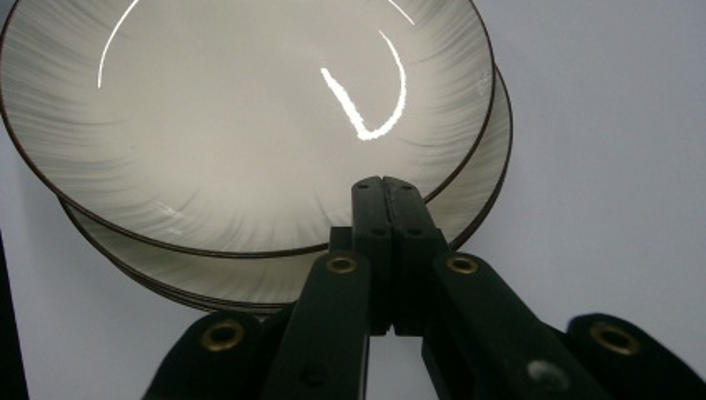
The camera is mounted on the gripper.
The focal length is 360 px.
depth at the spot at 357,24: 19.4 cm
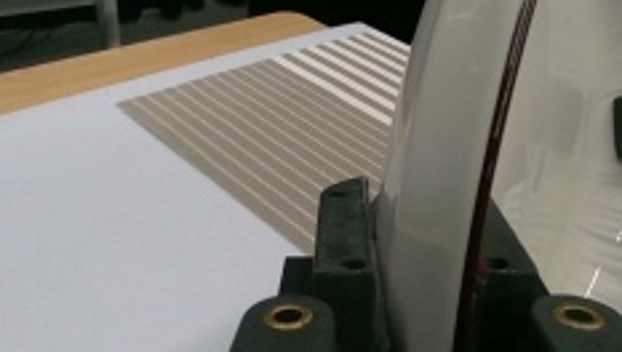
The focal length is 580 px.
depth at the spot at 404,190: 7.8 cm
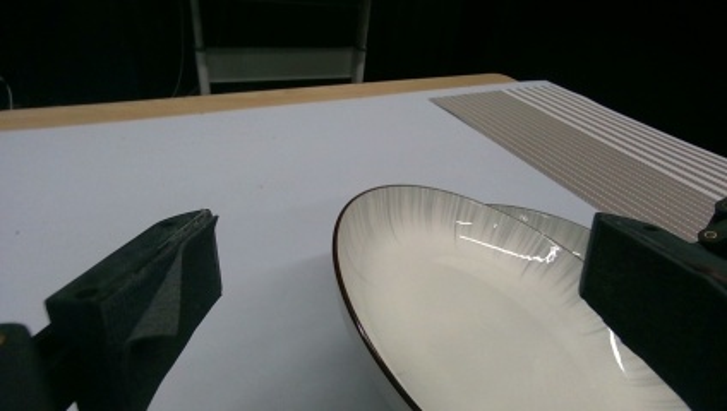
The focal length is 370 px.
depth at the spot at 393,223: 22.5 cm
